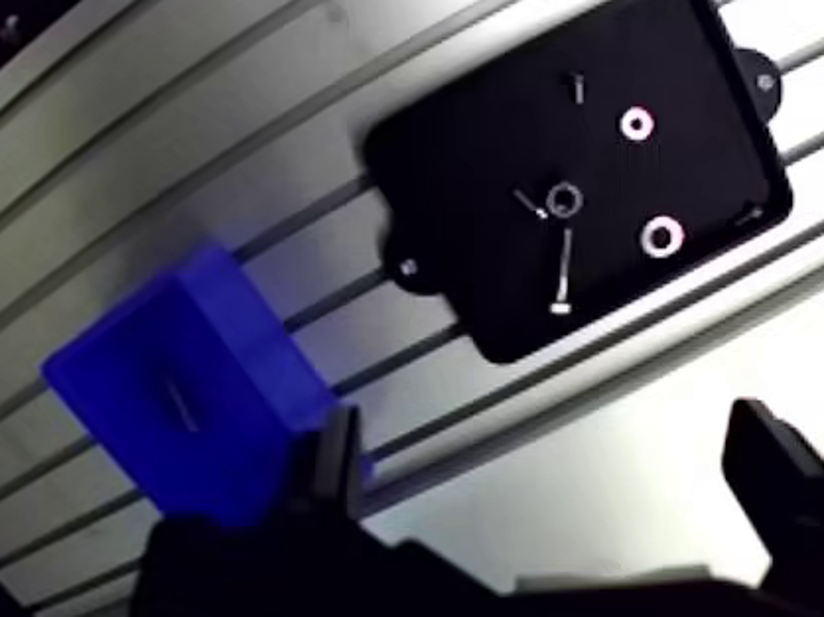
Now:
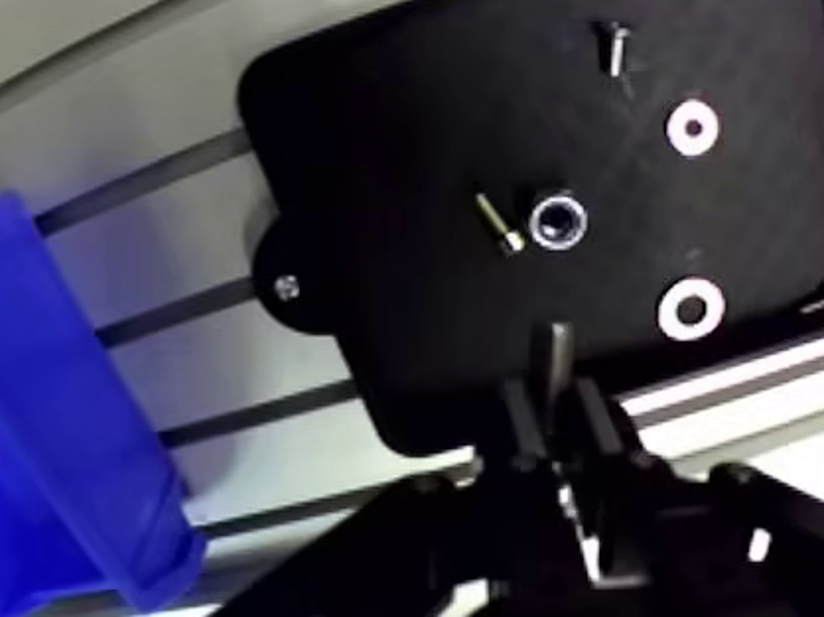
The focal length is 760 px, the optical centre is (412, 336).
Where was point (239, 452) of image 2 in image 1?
[389, 390]
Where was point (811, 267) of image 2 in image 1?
[734, 195]
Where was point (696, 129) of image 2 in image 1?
[638, 123]
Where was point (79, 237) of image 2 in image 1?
[265, 261]
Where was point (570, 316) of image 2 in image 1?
[583, 255]
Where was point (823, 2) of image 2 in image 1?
[701, 27]
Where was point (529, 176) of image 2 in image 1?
[540, 173]
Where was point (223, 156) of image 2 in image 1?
[356, 192]
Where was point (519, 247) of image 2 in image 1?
[544, 216]
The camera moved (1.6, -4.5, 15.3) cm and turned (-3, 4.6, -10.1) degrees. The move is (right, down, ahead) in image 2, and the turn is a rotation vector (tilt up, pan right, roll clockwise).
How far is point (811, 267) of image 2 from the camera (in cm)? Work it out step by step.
Match in image 1: (734, 195)
Lens distortion: too large to triangulate
Depth ≈ 24.9 cm
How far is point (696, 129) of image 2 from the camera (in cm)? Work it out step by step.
Match in image 1: (638, 123)
Lens distortion: too large to triangulate
Depth ≈ 23.0 cm
